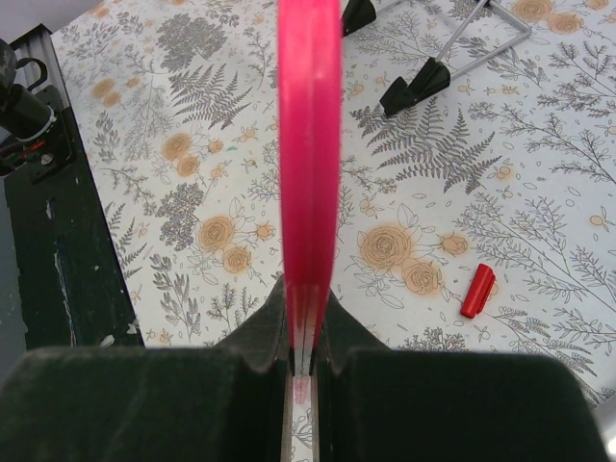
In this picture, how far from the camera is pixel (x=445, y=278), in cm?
approximately 30.2 cm

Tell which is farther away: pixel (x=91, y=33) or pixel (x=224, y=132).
pixel (x=91, y=33)

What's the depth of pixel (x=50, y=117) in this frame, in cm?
approximately 53.8 cm

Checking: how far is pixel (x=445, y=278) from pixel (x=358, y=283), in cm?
approximately 7.0 cm

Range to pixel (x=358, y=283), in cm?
approximately 32.1 cm

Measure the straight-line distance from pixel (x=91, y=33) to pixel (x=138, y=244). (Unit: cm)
approximately 48.2 cm

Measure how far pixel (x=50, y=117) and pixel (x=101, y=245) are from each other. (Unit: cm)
approximately 25.1 cm

